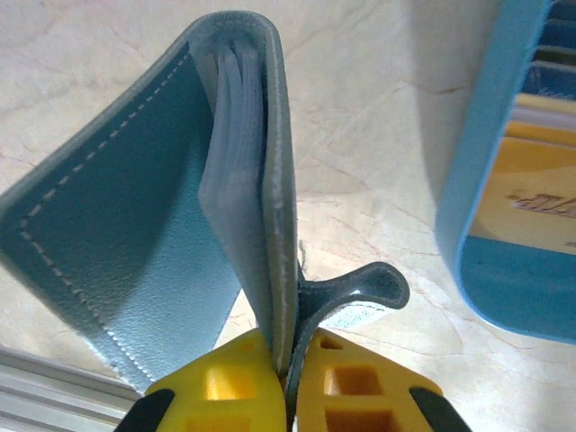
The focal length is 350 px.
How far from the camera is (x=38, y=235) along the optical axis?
56 mm

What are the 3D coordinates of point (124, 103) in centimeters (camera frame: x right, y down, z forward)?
(-3.2, -2.3, 7.0)

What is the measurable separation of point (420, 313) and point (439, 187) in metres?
0.075

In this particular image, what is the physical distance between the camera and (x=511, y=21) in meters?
0.125

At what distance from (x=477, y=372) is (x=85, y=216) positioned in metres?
0.233

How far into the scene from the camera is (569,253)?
170 millimetres

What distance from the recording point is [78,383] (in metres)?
0.269

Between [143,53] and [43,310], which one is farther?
[43,310]

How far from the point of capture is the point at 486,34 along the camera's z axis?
0.150m

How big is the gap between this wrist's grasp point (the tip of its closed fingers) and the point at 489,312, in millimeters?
107

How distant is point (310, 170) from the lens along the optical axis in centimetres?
18.2

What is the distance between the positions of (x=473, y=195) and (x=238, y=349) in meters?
0.105

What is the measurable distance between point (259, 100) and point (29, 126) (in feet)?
0.597

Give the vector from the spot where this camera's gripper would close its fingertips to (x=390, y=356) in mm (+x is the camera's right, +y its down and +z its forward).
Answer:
(64, 51, 124)

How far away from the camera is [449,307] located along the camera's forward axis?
0.652 ft

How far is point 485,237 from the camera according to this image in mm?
173

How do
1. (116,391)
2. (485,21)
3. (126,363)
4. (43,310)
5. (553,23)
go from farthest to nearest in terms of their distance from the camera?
(116,391), (43,310), (485,21), (553,23), (126,363)

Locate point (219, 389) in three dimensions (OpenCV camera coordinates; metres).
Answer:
(-0.013, 0.035, 0.071)

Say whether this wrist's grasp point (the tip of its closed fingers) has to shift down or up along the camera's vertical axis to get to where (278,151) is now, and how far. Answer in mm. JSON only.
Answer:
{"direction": "up", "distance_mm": 47}

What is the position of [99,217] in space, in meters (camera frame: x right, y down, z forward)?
(-0.035, 0.000, 0.067)

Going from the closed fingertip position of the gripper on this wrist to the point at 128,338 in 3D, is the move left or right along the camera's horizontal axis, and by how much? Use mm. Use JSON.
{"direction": "left", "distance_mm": 38}

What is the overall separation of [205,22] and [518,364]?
239 millimetres

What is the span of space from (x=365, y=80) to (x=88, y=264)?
0.142 meters

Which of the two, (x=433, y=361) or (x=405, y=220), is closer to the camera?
(x=405, y=220)

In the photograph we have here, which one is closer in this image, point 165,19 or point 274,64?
point 274,64

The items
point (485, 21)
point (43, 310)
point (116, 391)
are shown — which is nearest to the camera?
point (485, 21)

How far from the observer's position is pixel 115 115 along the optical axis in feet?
0.223
